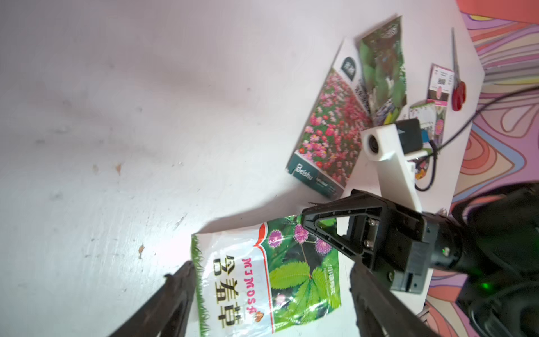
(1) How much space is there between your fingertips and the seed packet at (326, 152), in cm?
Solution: 17.3cm
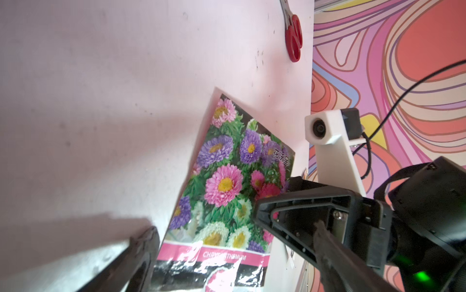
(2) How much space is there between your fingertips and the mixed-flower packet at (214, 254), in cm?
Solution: 5.0cm
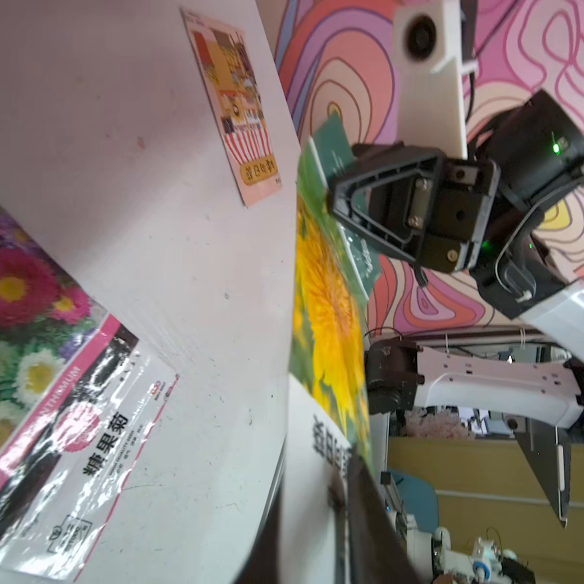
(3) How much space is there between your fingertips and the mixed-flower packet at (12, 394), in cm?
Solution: 15.7cm
